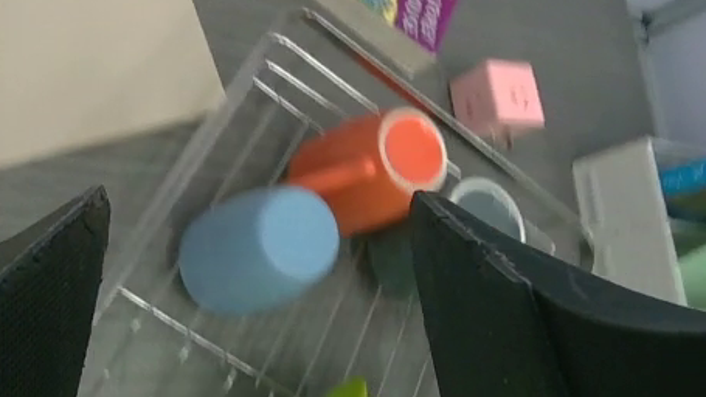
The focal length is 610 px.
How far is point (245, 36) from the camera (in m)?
0.529
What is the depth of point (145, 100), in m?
0.459
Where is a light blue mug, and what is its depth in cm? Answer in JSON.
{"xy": [266, 244], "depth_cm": 33.0}
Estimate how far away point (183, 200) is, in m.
0.457
